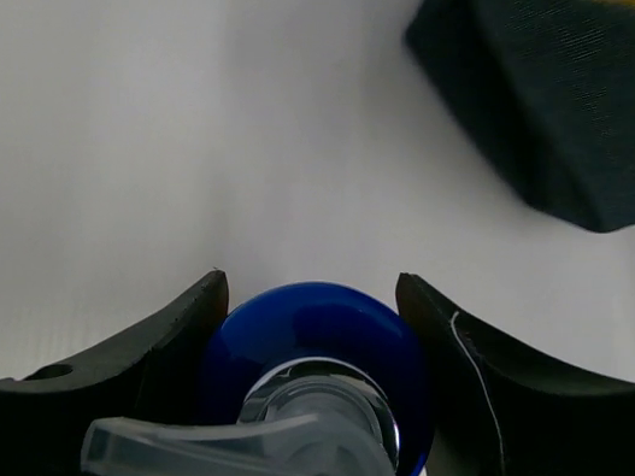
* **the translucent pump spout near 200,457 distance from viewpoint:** 8cm
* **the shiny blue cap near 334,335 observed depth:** 11cm
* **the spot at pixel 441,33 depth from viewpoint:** 36cm
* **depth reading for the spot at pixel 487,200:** 38cm
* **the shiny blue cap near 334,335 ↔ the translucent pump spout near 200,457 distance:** 4cm
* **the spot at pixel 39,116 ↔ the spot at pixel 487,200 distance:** 33cm
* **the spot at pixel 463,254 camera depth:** 36cm
